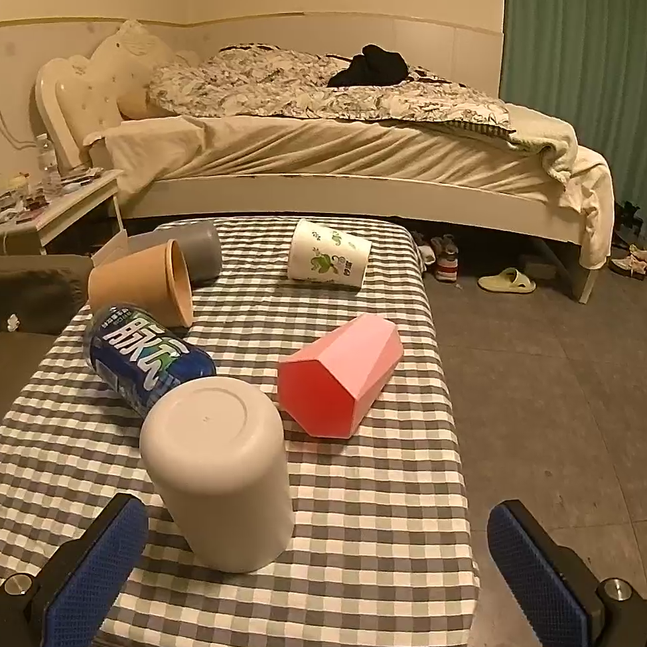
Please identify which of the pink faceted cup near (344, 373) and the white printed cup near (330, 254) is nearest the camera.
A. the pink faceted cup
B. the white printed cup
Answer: A
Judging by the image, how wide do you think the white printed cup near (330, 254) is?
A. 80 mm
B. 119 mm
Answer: A
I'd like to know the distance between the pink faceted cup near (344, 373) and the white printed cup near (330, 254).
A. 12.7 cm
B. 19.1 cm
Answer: B
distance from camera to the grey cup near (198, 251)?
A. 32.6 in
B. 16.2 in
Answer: B
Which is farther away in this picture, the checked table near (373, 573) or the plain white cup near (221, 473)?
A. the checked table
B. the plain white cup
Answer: A
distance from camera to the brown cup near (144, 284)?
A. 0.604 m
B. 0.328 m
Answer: B
